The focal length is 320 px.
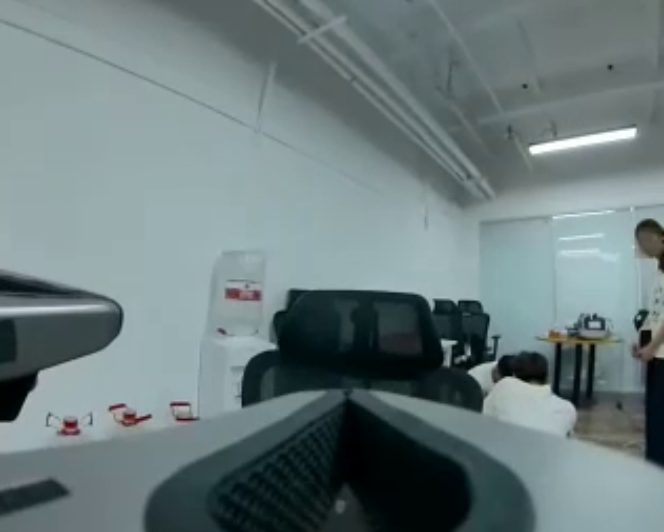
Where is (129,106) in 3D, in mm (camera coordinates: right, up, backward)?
(-998, 754, -1284)

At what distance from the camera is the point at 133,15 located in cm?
122.4

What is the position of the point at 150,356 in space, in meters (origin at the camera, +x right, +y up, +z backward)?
(-0.851, -0.434, -1.371)

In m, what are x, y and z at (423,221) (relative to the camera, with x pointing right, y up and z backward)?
(0.981, 0.467, -3.284)

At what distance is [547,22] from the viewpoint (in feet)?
6.384

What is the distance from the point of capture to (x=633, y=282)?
8.917 ft

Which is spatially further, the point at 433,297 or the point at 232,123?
the point at 433,297

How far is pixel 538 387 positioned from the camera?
128.2 cm

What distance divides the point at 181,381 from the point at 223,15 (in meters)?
2.144

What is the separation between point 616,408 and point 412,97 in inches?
139.64

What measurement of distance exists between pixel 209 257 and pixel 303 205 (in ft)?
2.488

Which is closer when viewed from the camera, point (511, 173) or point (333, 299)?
point (333, 299)

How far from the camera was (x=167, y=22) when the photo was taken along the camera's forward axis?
4.468 ft

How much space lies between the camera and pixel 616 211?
2.896 m

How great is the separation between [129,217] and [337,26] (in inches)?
59.51

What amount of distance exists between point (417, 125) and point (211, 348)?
2.318m

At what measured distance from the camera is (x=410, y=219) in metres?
3.090

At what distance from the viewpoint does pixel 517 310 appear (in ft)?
11.872

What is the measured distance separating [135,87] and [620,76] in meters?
4.252

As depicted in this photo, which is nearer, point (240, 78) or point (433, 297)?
point (240, 78)

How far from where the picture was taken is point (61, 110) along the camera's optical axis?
3.488 feet

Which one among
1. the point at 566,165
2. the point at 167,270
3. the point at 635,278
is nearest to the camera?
the point at 167,270

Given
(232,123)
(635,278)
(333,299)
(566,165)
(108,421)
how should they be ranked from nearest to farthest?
(333,299), (108,421), (232,123), (635,278), (566,165)
